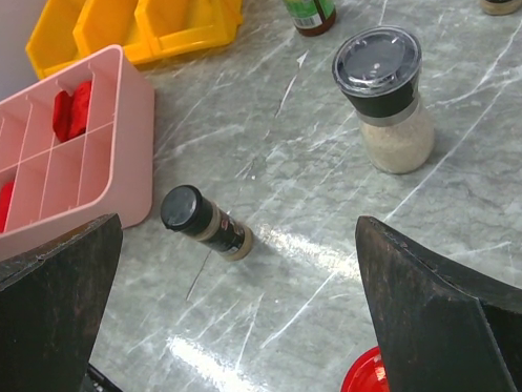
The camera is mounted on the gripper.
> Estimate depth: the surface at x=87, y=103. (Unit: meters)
Approximately 0.534 meters.
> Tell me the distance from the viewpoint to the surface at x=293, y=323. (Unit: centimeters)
Looks like 37.6 centimeters.
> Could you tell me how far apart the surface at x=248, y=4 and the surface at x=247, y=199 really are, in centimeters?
Around 30.4 centimeters, point to point.
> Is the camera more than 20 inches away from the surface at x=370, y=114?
no
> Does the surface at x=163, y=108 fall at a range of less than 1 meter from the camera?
yes
